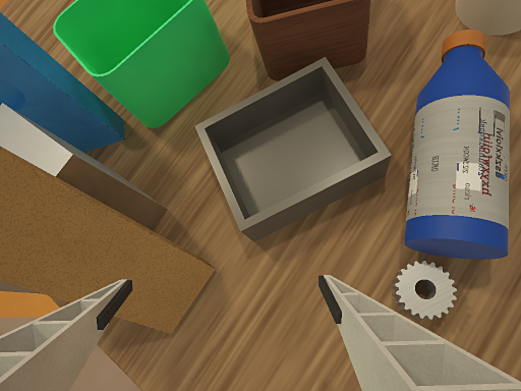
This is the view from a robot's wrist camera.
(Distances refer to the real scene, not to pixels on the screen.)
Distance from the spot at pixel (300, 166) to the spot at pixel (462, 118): 12 cm
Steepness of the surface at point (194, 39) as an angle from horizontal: 90°
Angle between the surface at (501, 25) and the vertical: 0°
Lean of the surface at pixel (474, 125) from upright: 87°
